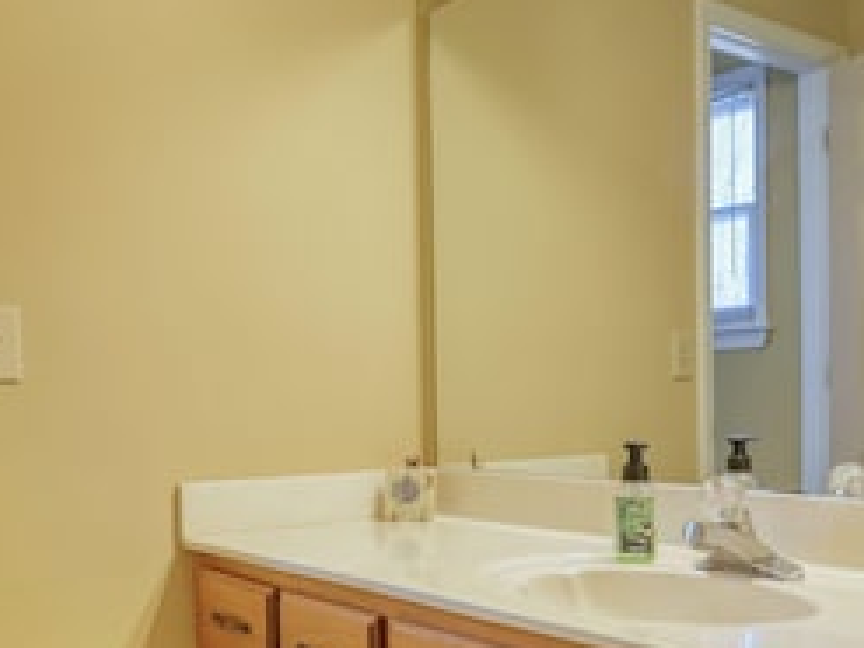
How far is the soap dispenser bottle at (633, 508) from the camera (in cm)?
156.9
